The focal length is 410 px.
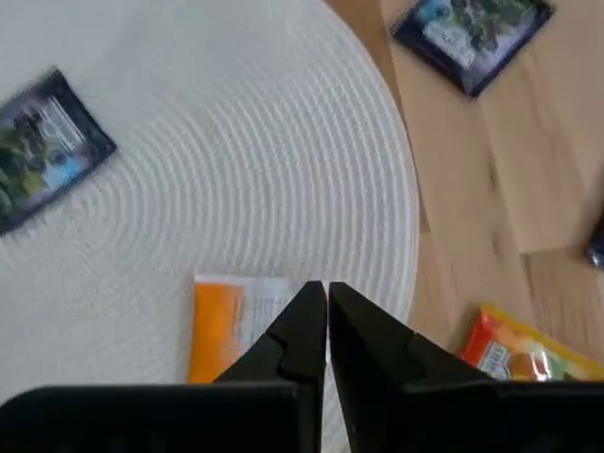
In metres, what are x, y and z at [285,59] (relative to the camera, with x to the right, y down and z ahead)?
(-0.010, -0.096, 0.234)

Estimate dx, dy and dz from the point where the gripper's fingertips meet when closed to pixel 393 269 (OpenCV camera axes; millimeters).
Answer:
(39, 4, 104)

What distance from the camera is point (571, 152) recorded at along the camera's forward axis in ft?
0.74

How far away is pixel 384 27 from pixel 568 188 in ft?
0.45

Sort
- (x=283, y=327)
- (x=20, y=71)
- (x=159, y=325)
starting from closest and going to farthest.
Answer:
(x=283, y=327) → (x=159, y=325) → (x=20, y=71)

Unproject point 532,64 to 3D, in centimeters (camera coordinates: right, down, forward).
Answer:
(13.3, -9.3, 23.6)

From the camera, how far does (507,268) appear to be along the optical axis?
0.704 feet

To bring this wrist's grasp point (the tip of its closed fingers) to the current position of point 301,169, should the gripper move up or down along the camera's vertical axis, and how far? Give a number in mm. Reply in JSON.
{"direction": "up", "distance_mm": 50}

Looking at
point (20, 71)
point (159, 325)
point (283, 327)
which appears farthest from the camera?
point (20, 71)

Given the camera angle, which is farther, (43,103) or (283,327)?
(43,103)

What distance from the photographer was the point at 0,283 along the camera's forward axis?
0.21m

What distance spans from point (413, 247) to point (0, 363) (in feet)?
0.72

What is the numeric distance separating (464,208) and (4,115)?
26.0 cm

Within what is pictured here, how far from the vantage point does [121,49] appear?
234mm

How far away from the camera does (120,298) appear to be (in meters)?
0.21

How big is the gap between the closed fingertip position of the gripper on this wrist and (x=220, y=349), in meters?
0.11

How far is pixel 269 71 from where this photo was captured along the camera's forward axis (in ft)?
0.76

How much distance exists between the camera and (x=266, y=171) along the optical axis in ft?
0.73

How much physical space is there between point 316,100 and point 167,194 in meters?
0.10

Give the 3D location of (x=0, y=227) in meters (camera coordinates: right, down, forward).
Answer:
(-0.159, 0.000, 0.210)

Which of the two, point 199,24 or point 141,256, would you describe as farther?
point 199,24

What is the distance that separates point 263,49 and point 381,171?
98 millimetres

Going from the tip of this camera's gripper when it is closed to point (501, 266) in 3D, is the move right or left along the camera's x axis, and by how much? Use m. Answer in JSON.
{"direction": "right", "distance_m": 0.096}

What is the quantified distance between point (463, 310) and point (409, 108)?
113mm

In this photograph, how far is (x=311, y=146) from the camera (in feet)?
0.74

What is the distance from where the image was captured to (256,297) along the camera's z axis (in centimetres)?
21.0
